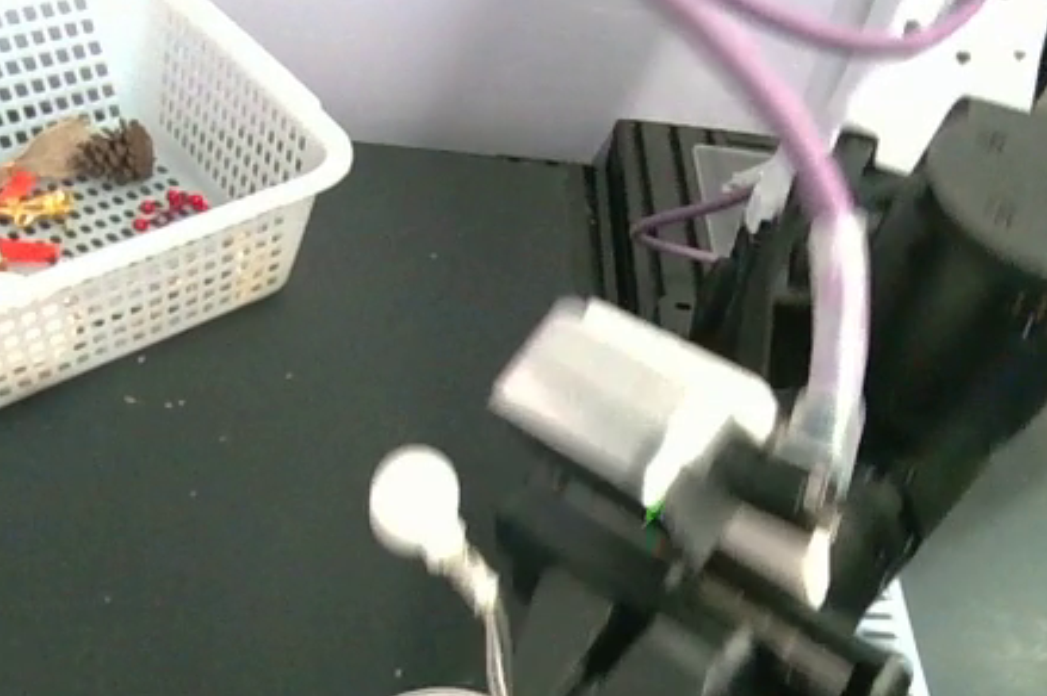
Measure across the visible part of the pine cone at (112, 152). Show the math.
True size ≈ 4.8 cm
Endpoints: (77, 152), (153, 152)
Size in the image = 153 - 77 = 76 px
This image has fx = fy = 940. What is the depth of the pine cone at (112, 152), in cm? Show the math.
Depth = focal length × true size / size in the image = 940 × 4.8 / 76 = 59.4 cm
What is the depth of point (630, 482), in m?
0.164
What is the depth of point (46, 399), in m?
0.504
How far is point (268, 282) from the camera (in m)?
0.559
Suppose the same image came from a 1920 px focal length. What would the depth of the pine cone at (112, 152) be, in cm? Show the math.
Depth = focal length × true size / size in the image = 1920 × 4.8 / 76 = 121.3 cm
